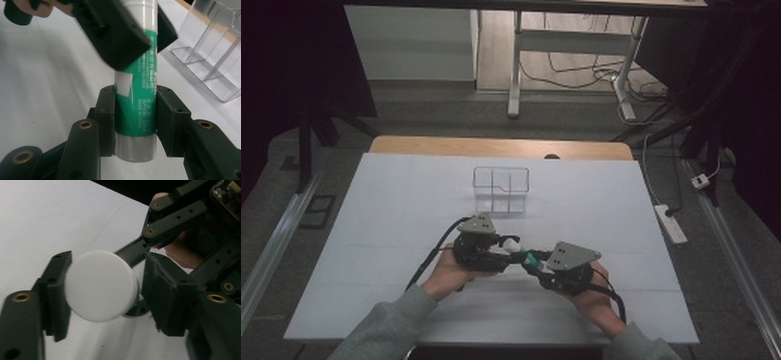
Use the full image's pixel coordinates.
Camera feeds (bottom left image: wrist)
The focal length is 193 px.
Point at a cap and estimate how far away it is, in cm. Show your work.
Pixel: (100, 286)
Edges: (74, 261), (125, 312)
Apparent span = sqrt((125 - 74)**2 + (312 - 261)**2) = 72 px
True span ~ 3.4 cm
Distance from the camera = focal length * true span / apparent span = 193 * 3.4 / 72 = 9.1 cm
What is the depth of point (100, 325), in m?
0.20
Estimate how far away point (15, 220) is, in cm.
27.1
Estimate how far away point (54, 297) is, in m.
0.08
